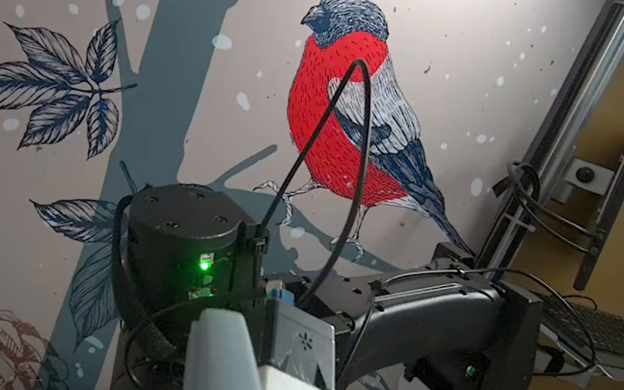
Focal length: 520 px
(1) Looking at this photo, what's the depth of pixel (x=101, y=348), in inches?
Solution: Depth: 29.2 inches.
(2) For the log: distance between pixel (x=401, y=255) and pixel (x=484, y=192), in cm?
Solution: The distance is about 15.4 centimetres.
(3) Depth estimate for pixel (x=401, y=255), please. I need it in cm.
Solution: 84.2 centimetres, roughly.
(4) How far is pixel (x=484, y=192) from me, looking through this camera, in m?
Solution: 0.854 metres.
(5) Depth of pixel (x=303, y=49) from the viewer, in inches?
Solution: The camera is 26.6 inches from pixel (x=303, y=49).
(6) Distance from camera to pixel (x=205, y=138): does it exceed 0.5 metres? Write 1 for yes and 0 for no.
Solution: 1
